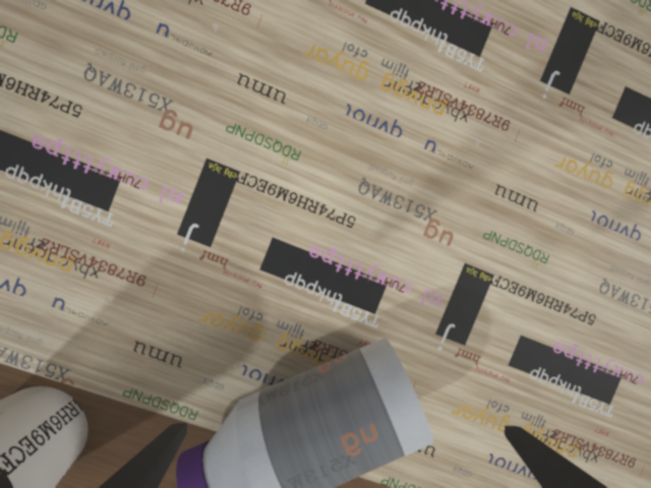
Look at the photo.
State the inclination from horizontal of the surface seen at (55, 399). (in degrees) 85
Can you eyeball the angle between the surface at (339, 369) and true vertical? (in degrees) 14
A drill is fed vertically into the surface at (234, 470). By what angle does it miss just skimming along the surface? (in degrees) 52
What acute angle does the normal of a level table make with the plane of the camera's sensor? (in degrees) 85
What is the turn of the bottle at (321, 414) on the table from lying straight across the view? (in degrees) 22
